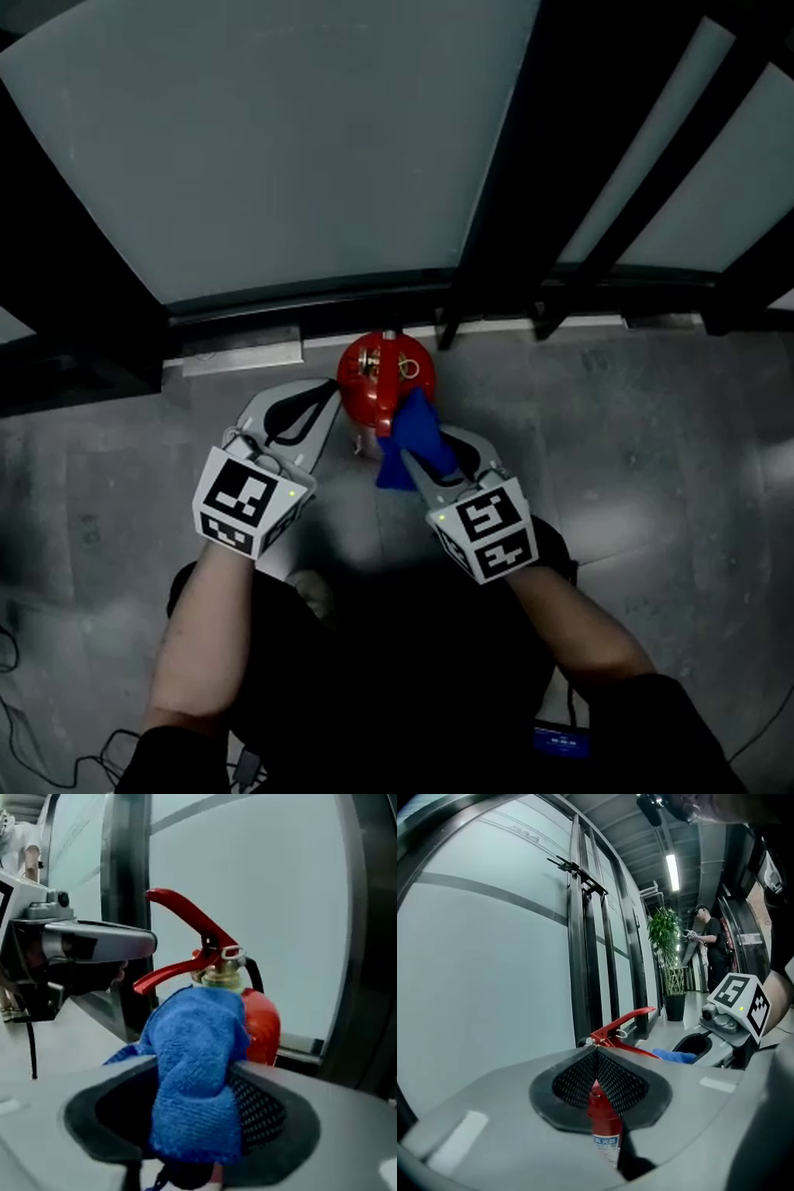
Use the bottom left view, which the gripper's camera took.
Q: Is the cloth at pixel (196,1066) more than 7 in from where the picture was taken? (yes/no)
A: no
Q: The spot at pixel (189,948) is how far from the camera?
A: 19.5 in
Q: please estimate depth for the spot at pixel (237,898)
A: 14.7 in
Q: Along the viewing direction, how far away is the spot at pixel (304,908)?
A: 11.8 in
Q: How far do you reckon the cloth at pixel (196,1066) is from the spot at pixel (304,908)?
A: 14.6 in
